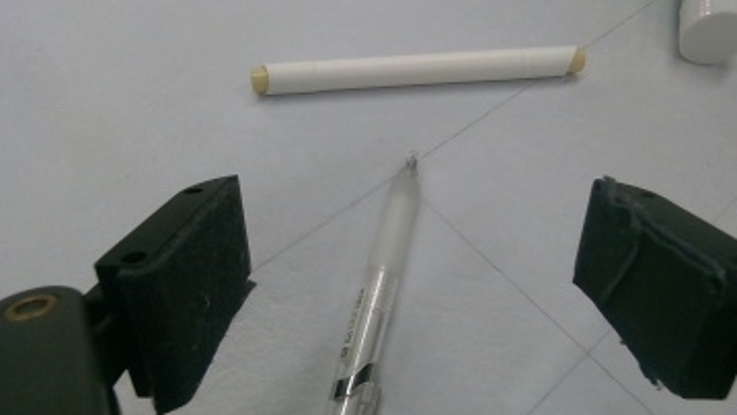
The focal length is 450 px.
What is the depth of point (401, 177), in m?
0.175
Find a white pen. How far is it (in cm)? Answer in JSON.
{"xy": [356, 395], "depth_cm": 13.1}
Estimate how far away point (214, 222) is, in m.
0.089
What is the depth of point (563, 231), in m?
0.162
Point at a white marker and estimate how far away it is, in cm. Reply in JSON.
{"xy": [294, 77], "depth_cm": 19.1}
